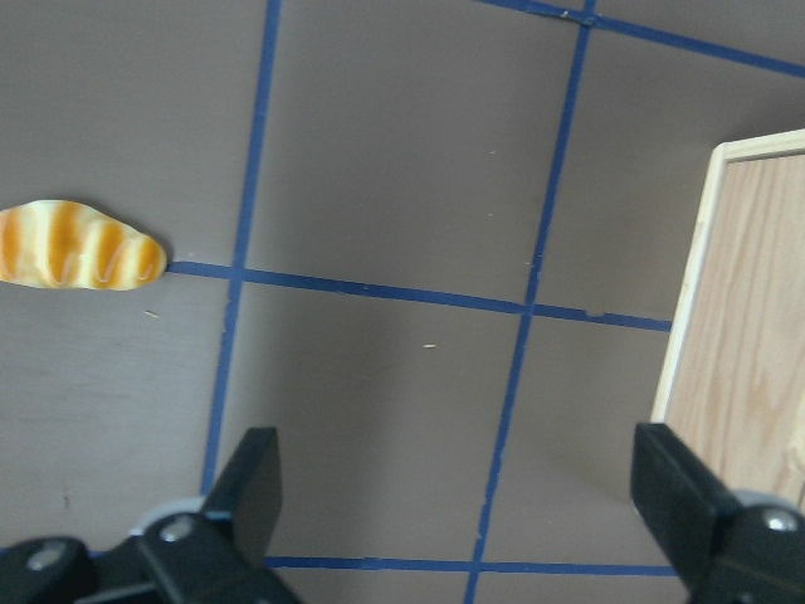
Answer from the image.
Side offset from my fingertips to the toy bread roll @ column 59, row 244?
A) 25 cm left B) 25 cm right
Answer:
A
Give the vertical distance between the gripper's pointing direction and the toy bread roll @ column 59, row 244 in the hand-mounted camera view.
A) 3 cm up B) 3 cm down
Answer:
A
What is the depth value of the toy bread roll @ column 59, row 244?
A) 21 cm B) 6 cm C) 11 cm D) 39 cm
Answer:
D
